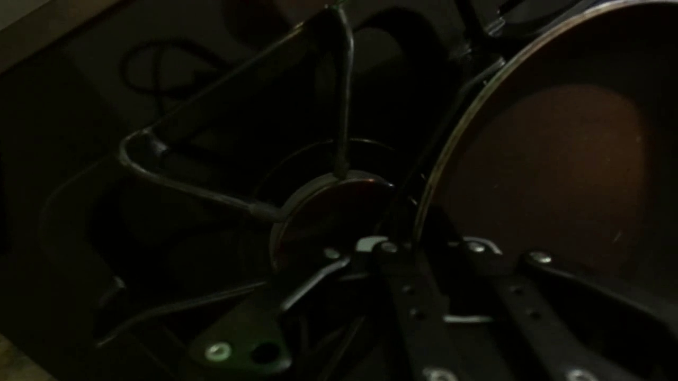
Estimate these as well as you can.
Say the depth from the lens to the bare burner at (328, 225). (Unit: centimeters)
I'd estimate 20.3 cm.
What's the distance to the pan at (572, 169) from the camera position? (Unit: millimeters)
I'd estimate 174 mm.
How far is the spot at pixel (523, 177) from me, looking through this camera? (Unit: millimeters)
Depth: 171 mm.
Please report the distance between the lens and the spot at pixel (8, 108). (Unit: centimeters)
Close to 17.8 cm.
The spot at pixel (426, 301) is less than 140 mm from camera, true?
Yep.
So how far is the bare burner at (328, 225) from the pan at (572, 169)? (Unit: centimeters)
~11.7 cm
